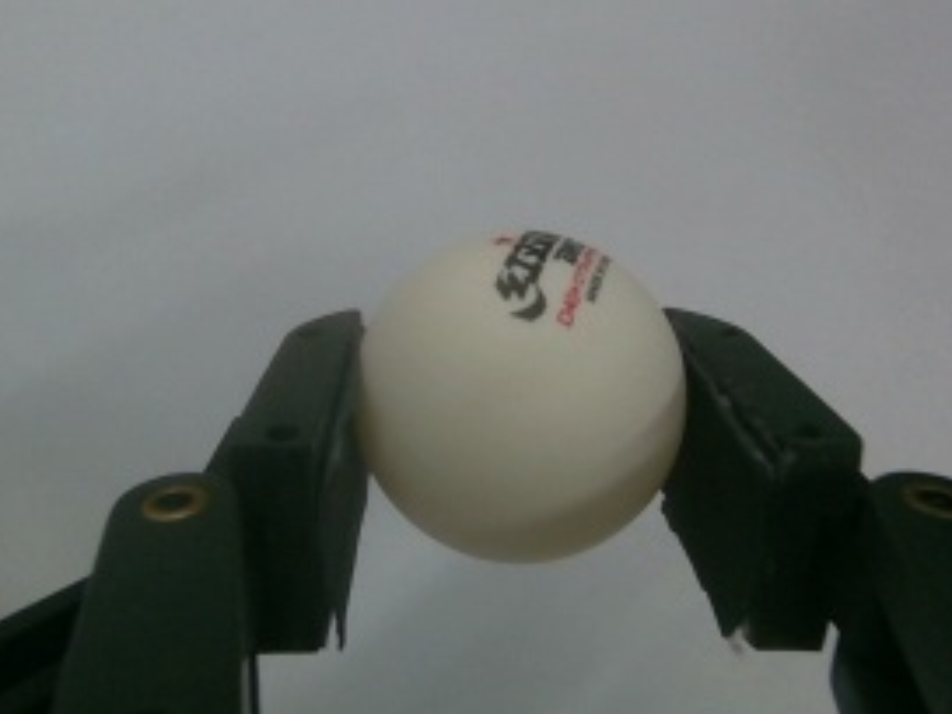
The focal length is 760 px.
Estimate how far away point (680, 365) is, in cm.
7.7
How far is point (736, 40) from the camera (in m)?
0.33
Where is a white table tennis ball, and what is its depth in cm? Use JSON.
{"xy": [523, 369], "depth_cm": 6.8}
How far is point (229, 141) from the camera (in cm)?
24.1
